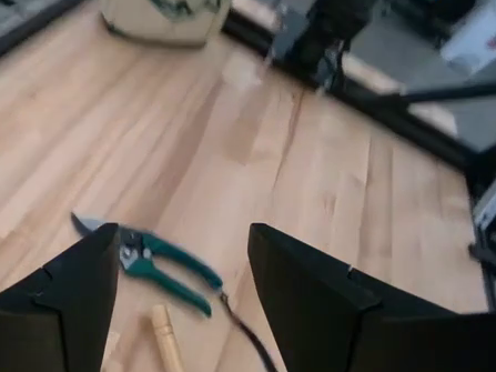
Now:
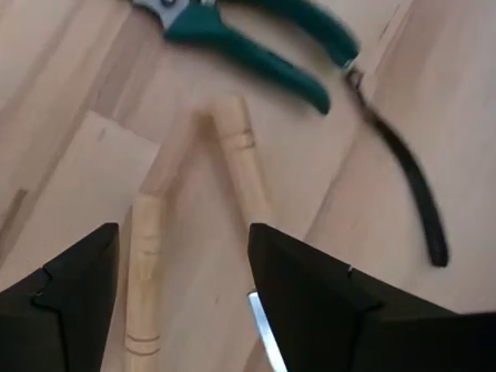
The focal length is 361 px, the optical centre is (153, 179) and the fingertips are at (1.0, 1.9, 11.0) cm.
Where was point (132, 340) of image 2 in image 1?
out of view
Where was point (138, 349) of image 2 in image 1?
out of view
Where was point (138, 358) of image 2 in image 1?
out of view
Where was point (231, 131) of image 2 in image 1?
[160, 324]
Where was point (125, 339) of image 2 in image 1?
out of view
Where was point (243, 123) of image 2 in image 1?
[166, 320]
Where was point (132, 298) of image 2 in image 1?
out of view
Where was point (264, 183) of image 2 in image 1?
[179, 357]
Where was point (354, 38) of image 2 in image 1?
[220, 276]
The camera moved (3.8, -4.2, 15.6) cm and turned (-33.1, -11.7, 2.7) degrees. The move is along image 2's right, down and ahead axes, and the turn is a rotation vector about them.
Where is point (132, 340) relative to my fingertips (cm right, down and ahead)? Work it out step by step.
In image 1: out of view, so can't triangulate
Depth ≈ 17.4 cm
Right of the camera = (x − centre x) × depth / focal length = (132 − 153) × 17.4 / 361 = -1.0 cm
Down from the camera = (y − centre y) × depth / focal length = (340 − 179) × 17.4 / 361 = 7.8 cm
Offset = (right, down, depth) − fingertips = (-1.0, 7.8, 17.4) − (1.0, 1.9, 11.0) = (-2.0, 5.9, 6.4) cm
Would the fingertips close on that exact spot? no
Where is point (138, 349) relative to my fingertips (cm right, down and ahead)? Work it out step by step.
In image 1: out of view, so can't triangulate
Depth ≈ 17.4 cm
Right of the camera = (x − centre x) × depth / focal length = (138 − 153) × 17.4 / 361 = -0.7 cm
Down from the camera = (y − centre y) × depth / focal length = (349 − 179) × 17.4 / 361 = 8.2 cm
Offset = (right, down, depth) − fingertips = (-0.7, 8.2, 17.4) − (1.0, 1.9, 11.0) = (-1.7, 6.3, 6.4) cm
Would the fingertips close on that exact spot? no
